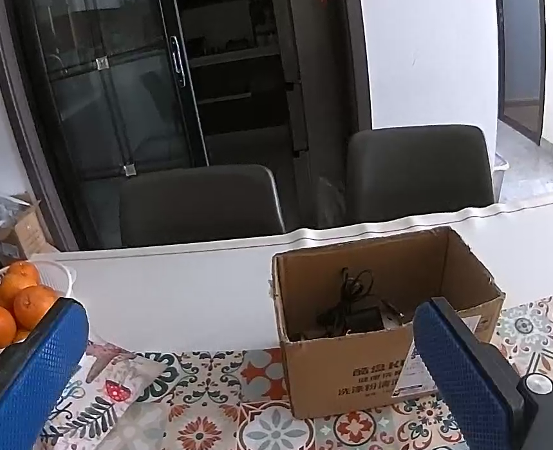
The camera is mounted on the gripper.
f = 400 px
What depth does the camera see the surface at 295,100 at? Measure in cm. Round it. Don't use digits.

one hundred seventy-four centimetres

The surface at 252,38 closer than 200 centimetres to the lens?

no

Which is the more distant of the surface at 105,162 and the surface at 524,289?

the surface at 105,162

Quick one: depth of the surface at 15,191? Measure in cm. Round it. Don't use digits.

one hundred sixty-five centimetres

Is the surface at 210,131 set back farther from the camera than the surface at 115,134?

yes

